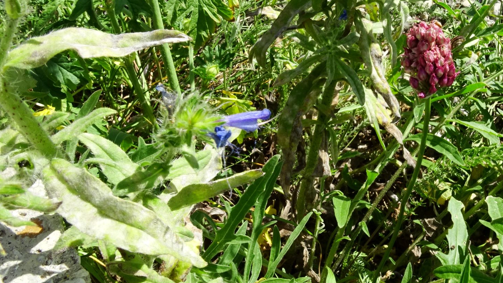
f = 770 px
> Which sits closer to the camera, the green leaf at column 87, row 44 or the green plant stem at column 401, row 213, in this frame?
The green leaf.
> Which object, point column 256, row 90 or point column 5, row 136, has more distance to the camera?
Point column 256, row 90.
> Which is closer: point column 265, row 85, point column 45, row 160?
Point column 45, row 160.
